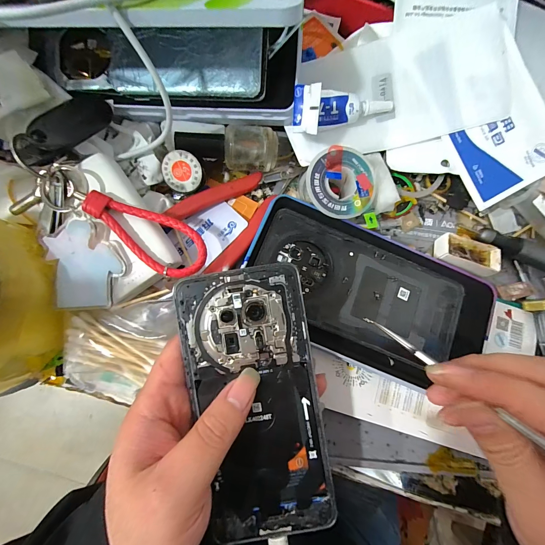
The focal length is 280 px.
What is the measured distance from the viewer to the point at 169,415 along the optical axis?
0.500 feet

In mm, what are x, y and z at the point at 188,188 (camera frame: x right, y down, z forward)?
(-65, -65, 215)

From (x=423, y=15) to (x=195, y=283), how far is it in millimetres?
276

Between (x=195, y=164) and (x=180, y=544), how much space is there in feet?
0.722

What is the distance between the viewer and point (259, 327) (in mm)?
162

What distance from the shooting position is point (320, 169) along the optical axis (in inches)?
8.09

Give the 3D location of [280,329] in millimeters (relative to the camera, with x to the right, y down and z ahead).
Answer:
(5, 34, 164)

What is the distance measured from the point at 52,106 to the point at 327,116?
0.680 ft

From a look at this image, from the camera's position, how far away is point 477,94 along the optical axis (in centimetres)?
22.0

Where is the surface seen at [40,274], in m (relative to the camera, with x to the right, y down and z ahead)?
(-0.149, 0.001, 0.177)

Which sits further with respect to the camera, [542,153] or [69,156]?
[542,153]

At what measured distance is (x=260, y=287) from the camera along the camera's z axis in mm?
164

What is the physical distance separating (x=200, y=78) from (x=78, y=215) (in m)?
0.131

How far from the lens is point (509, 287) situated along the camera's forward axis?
23.7cm

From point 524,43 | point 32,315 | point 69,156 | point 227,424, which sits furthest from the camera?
point 524,43

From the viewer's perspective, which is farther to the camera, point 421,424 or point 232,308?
point 421,424

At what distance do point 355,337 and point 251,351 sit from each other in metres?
0.082

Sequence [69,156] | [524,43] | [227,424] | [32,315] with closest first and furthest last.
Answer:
1. [227,424]
2. [32,315]
3. [69,156]
4. [524,43]

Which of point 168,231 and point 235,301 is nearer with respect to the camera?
point 235,301

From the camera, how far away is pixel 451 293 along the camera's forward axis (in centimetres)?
21.7

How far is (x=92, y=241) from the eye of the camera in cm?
18.8

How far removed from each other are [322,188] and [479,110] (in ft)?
0.479

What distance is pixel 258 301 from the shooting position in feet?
0.532
